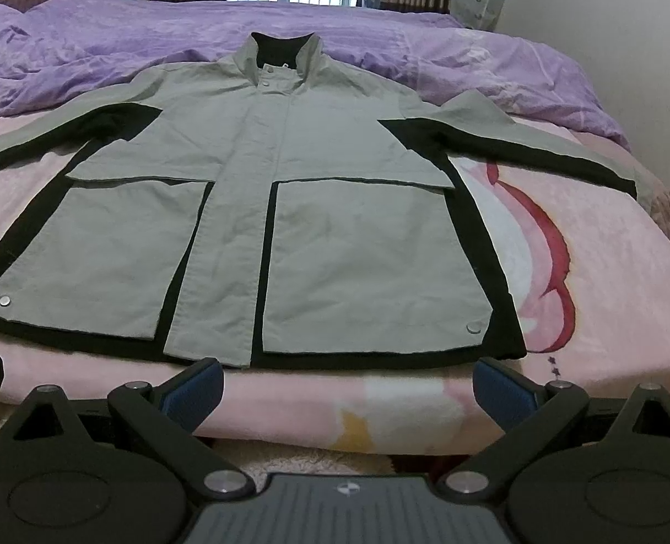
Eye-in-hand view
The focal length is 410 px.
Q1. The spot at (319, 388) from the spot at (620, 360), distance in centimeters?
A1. 28.9 centimetres.

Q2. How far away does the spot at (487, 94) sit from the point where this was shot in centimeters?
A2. 75.0 centimetres.

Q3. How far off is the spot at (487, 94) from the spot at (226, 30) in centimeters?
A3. 63.9 centimetres.

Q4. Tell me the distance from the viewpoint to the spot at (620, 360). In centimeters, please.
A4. 32.1 centimetres.

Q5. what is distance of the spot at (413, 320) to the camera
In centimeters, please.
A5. 33.1 centimetres.

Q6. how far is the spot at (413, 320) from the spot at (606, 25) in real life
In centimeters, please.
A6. 185.4 centimetres.

